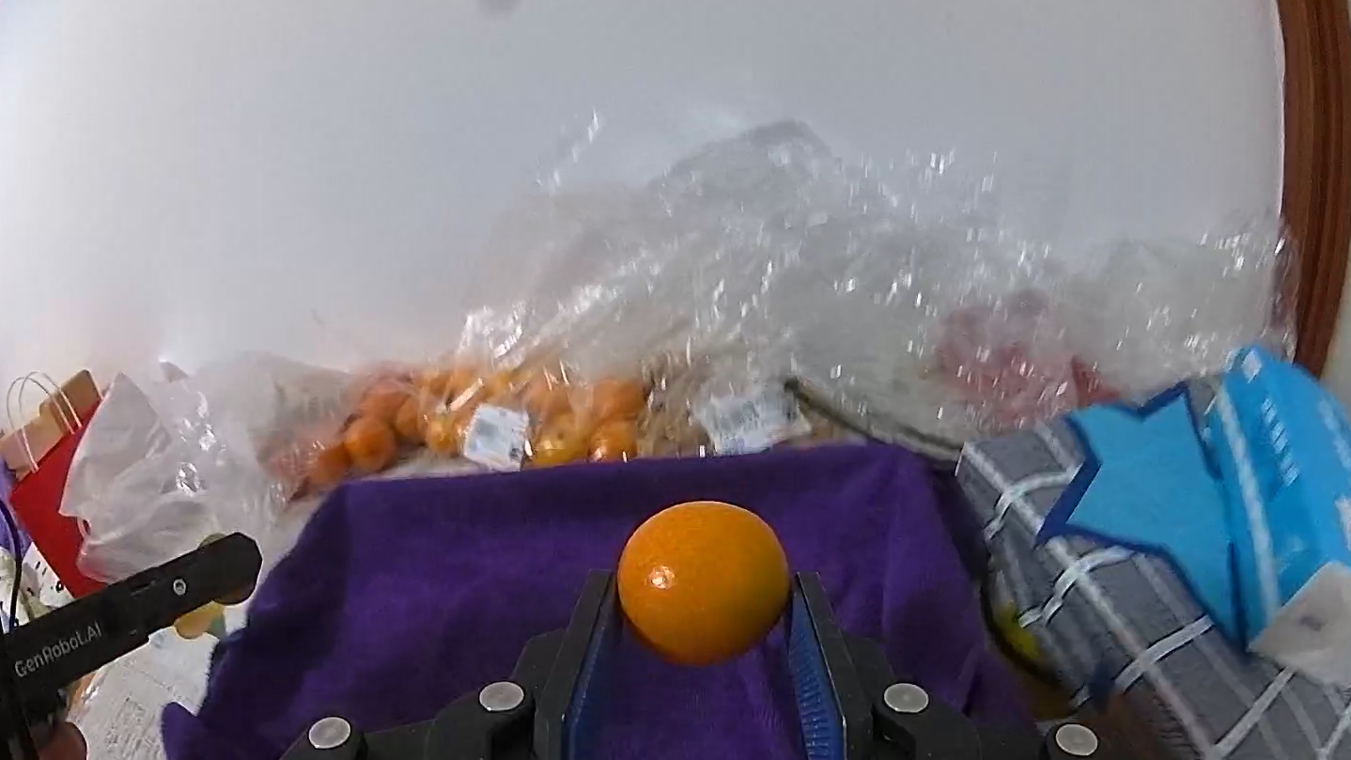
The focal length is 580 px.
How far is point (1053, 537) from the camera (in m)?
0.180
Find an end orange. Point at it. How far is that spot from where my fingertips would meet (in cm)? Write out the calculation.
Where the fingertips would meet: at (708, 600), depth ~ 12.9 cm
End orange: at (705, 583), depth ~ 10.6 cm
Forward = object depth - fingertip depth = 10.6 - 12.9 = -2.3 cm
Right of the fingertips ~ -0.1 cm
Down from the fingertips ~ -1.0 cm
Total distance = sqrt(forward**2 + right**2 + down**2) = sqrt((-2.3)**2 + (-0.1)**2 + (-1.0)**2) = 2.5 cm
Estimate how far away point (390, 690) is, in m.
0.219
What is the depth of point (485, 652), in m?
0.236
